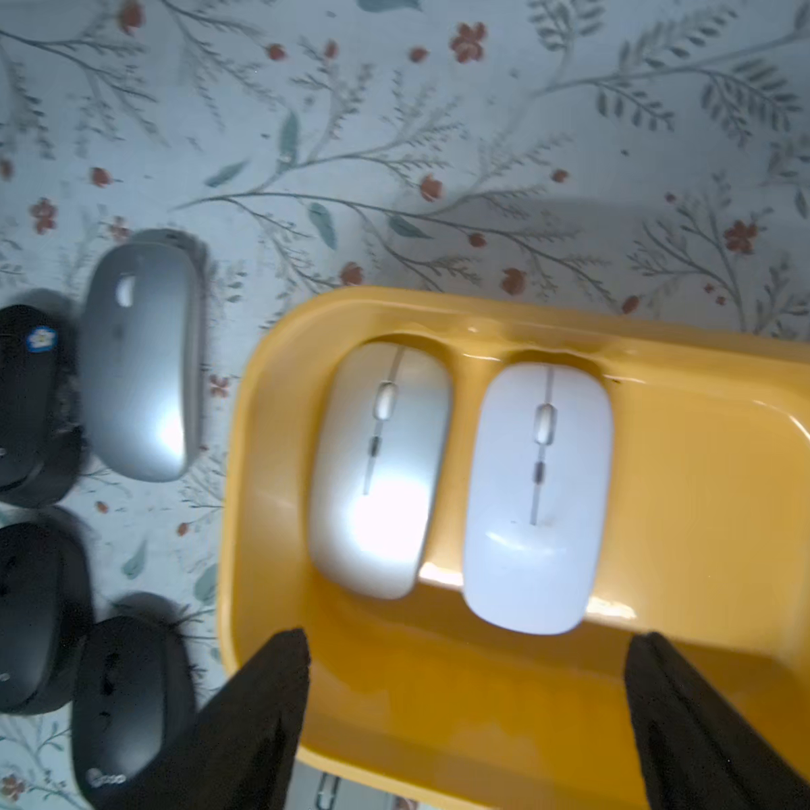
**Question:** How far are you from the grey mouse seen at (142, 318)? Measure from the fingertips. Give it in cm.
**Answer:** 21.9 centimetres, roughly.

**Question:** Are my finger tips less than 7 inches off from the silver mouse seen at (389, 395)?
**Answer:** Yes

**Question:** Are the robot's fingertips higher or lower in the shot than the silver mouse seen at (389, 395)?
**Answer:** The robot's fingertips are lower in the shot.

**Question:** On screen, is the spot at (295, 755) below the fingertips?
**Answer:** Yes.

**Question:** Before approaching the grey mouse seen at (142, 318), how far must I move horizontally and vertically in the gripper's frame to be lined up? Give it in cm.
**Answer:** To line the gripper up with the grey mouse seen at (142, 318) in its own frame, it should move 16.0 centimetres to the left and 2.1 centimetres up.

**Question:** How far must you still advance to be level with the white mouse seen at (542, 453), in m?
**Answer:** The white mouse seen at (542, 453) is 0.095 metres ahead.

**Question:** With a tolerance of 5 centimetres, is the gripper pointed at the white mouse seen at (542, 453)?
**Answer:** Yes

